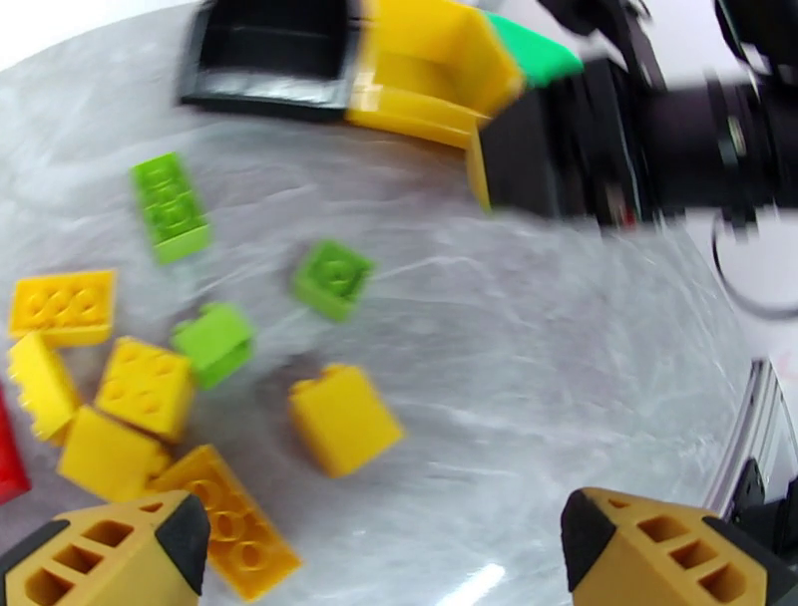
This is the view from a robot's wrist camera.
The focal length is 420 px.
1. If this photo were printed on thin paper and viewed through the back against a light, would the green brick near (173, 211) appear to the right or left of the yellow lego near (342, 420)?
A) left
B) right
B
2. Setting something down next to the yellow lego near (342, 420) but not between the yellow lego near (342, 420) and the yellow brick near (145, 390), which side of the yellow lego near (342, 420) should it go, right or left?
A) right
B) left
A
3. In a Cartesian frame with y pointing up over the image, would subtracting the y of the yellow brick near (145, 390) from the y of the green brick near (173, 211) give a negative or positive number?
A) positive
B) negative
A
